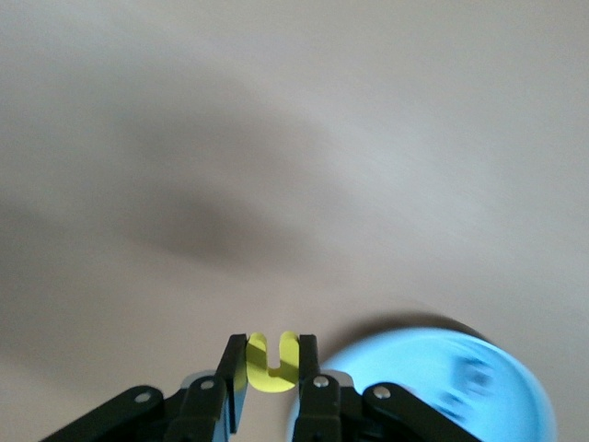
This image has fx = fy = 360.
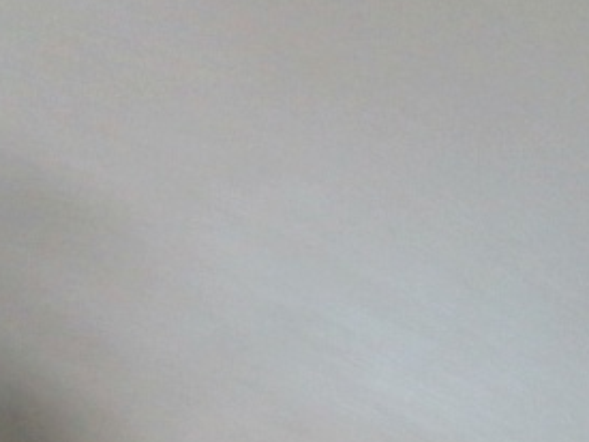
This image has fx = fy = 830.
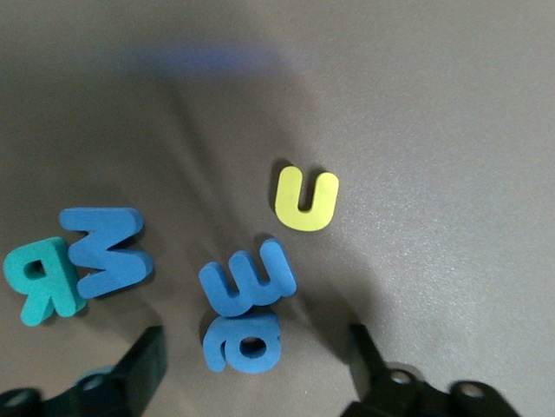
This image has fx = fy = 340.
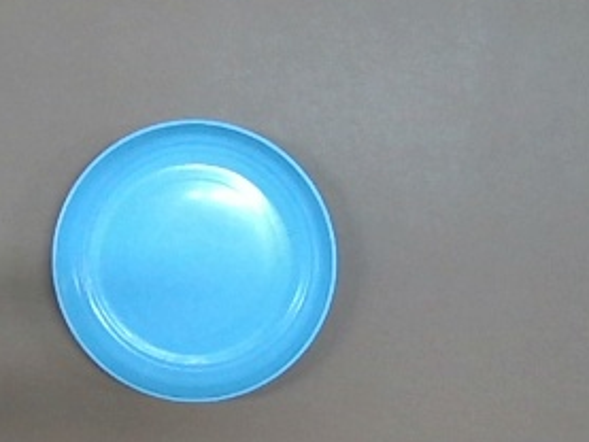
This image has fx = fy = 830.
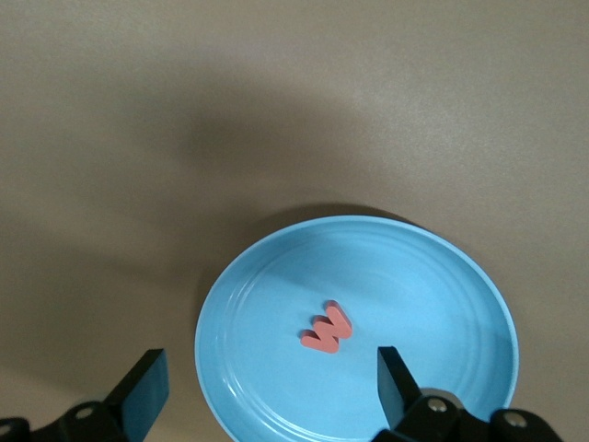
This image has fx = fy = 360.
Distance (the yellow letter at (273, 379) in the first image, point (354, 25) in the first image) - 21.9 centimetres
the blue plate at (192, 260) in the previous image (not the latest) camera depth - 58.4 centimetres
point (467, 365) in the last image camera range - 22.9 centimetres
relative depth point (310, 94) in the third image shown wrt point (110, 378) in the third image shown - 2.5 centimetres
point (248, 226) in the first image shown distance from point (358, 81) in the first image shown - 12.8 centimetres
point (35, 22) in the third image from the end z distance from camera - 13.5 centimetres
